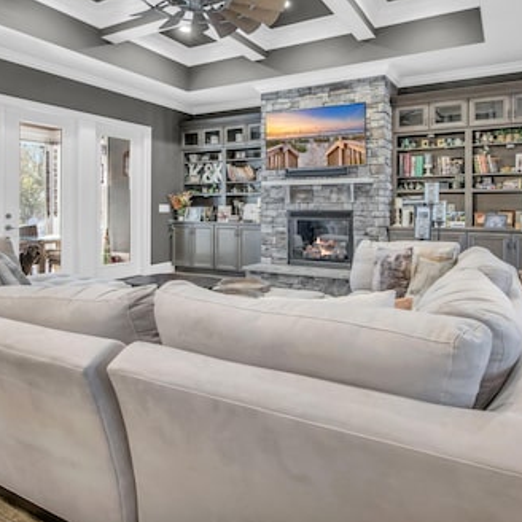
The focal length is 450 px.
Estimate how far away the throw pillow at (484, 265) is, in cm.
206.1
